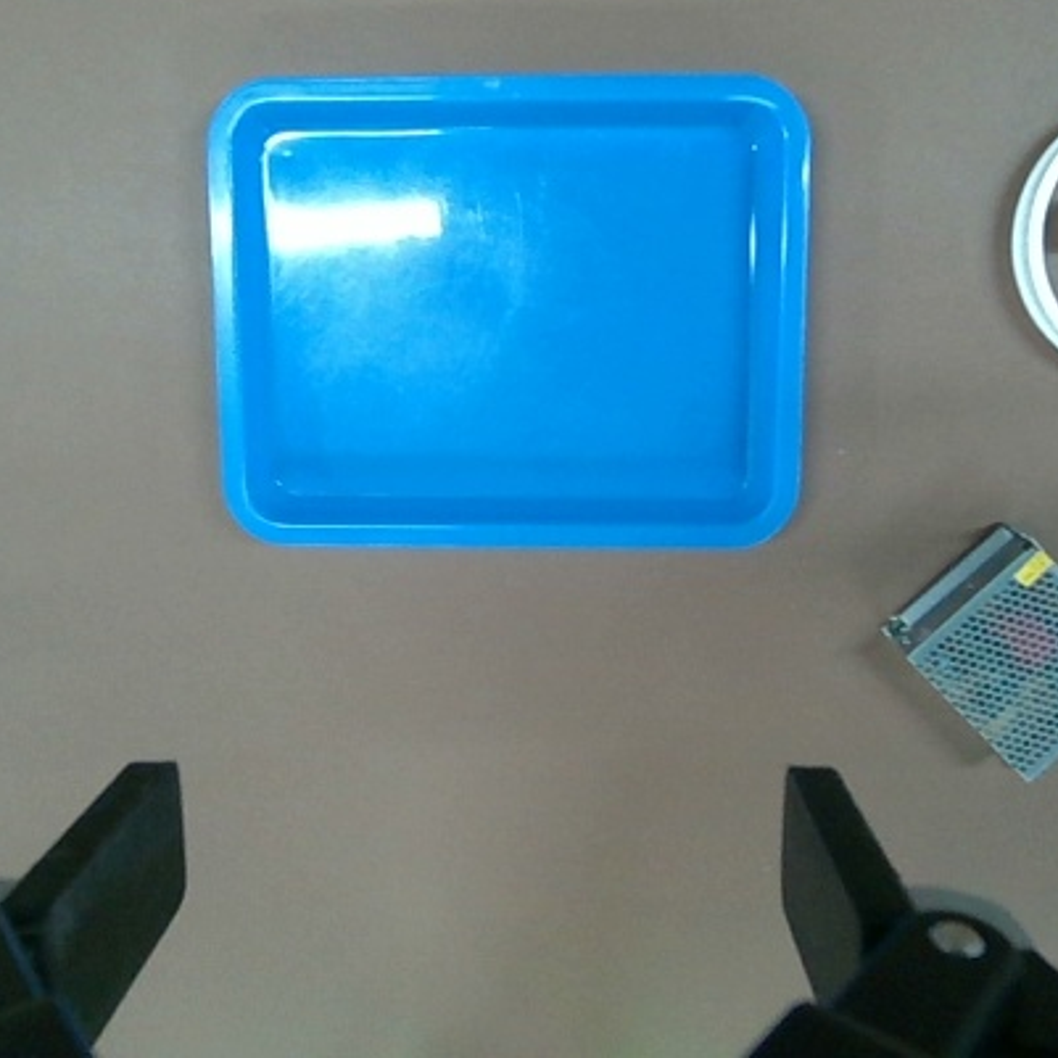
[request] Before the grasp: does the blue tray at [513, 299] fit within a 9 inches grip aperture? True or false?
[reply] false
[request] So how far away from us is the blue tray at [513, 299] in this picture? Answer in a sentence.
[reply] The blue tray at [513, 299] appears at a camera distance of 602 millimetres.
